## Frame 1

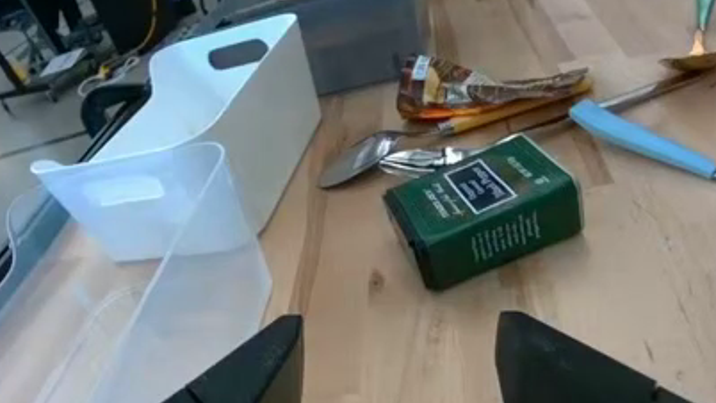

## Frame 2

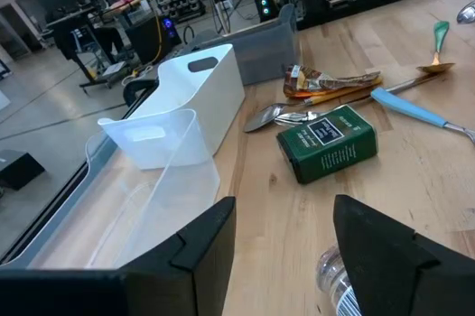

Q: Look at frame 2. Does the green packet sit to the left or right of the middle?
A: right
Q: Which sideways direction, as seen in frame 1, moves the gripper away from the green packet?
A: left
